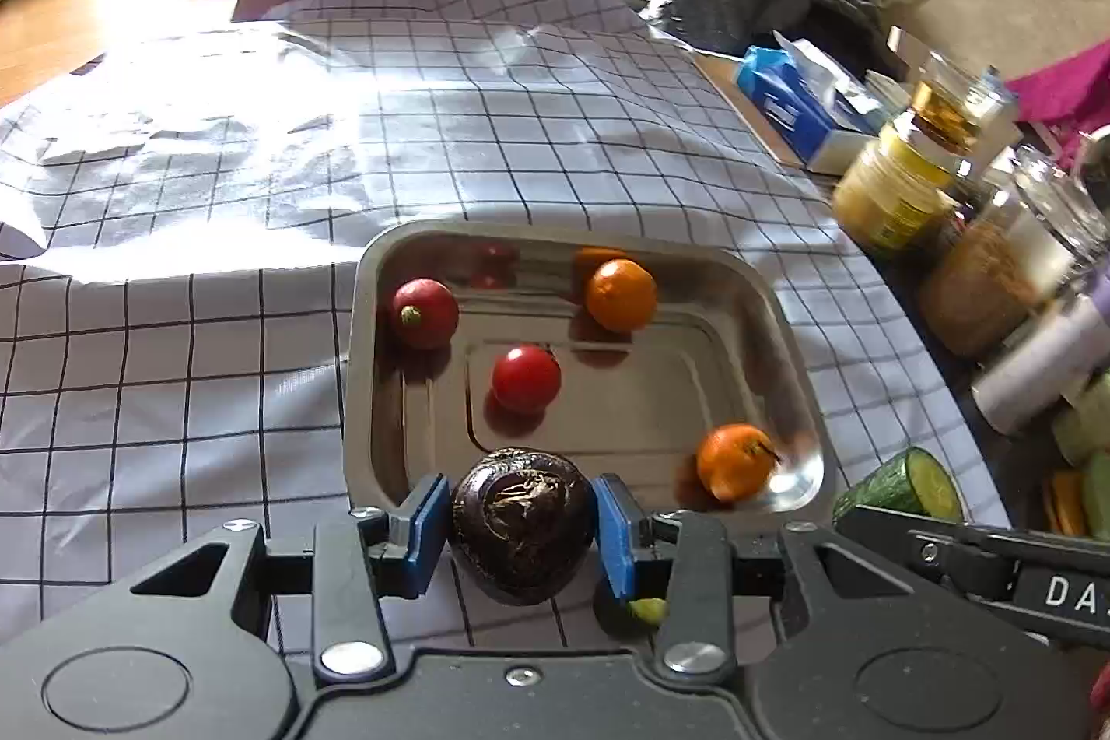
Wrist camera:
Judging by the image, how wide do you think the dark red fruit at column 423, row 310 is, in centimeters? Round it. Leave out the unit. 3
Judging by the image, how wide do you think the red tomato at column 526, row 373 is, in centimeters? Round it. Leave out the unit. 3
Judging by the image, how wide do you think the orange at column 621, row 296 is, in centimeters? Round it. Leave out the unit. 4
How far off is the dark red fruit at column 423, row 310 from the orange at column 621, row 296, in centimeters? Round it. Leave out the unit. 11
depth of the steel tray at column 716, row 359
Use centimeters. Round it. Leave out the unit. 34
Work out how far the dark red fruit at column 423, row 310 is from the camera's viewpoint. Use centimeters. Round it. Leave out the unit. 28
